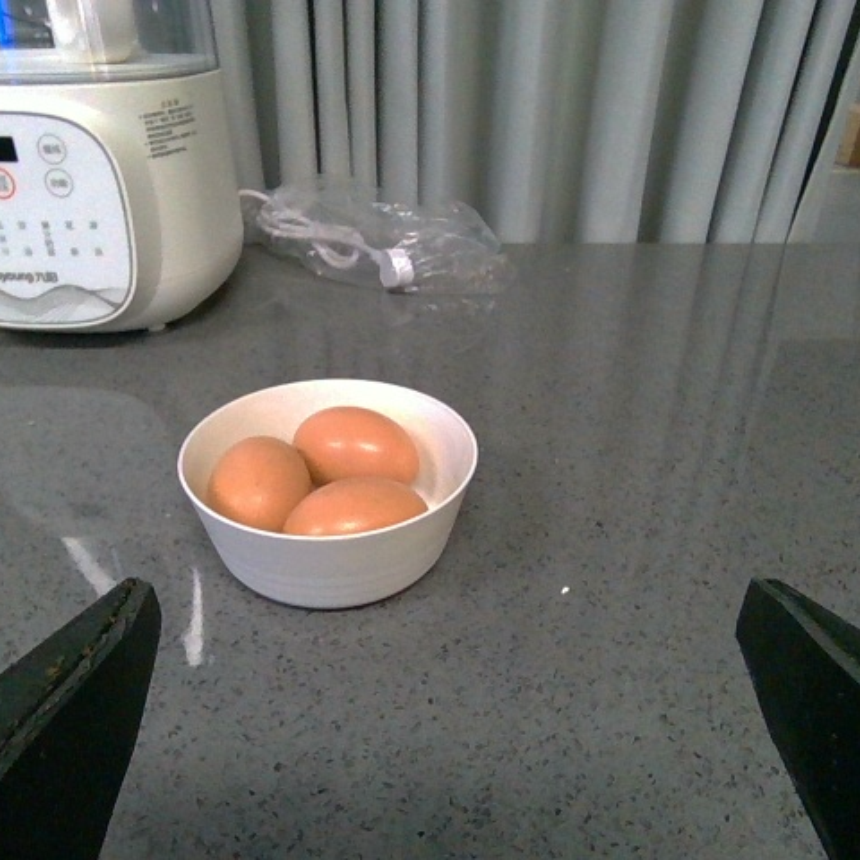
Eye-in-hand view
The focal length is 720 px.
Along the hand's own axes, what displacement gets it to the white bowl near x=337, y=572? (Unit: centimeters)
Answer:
It's 2.2 cm left, 9.7 cm down and 11.9 cm forward in the gripper's frame.
